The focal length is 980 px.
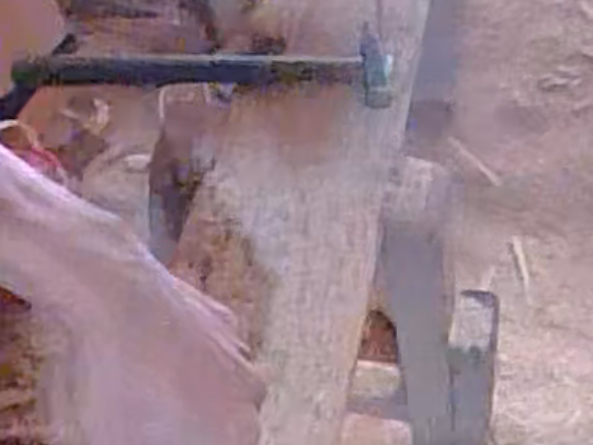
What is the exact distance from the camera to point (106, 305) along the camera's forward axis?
404 millimetres

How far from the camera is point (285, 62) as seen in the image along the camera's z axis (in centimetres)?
83.3

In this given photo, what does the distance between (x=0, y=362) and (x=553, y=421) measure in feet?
2.808

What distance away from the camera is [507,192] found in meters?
1.864

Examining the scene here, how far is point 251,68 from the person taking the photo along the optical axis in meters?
0.834

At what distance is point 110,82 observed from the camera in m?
0.822

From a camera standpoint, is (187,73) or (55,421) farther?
(55,421)

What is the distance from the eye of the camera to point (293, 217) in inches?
29.70

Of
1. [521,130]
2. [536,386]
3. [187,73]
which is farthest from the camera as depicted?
[521,130]

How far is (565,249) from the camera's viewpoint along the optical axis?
179.7cm

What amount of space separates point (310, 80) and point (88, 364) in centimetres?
47.3

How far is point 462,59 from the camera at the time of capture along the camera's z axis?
6.855ft

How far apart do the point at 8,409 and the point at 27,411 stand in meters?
0.029

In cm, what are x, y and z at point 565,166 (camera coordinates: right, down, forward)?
(54.3, -11.3, 196.1)

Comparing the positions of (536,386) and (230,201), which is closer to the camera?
(230,201)

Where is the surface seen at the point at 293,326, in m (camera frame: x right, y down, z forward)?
(-0.002, 0.073, 0.691)

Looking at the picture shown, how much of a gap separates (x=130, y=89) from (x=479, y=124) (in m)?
1.268

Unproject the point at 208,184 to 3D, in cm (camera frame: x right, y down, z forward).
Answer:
(-6.8, -2.9, 76.9)

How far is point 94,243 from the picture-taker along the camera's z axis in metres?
0.403

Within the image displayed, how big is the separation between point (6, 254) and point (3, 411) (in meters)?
1.201

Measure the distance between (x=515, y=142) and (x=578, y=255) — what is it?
0.969ft

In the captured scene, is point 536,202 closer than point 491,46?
Yes

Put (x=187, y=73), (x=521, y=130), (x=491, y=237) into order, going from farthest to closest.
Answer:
(x=521, y=130)
(x=491, y=237)
(x=187, y=73)
